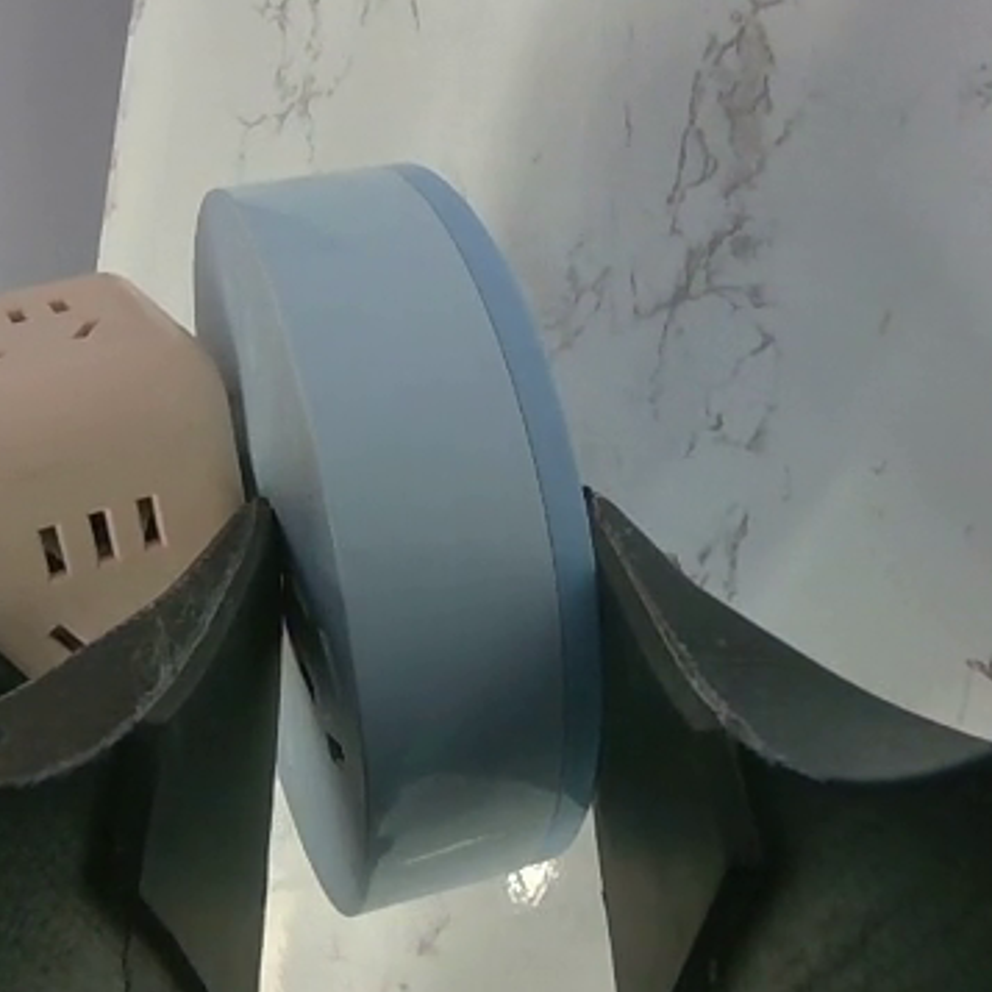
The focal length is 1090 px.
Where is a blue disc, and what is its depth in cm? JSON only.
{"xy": [365, 326], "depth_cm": 11.8}
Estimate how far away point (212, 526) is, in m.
0.149
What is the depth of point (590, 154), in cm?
20.4
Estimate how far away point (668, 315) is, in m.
0.192
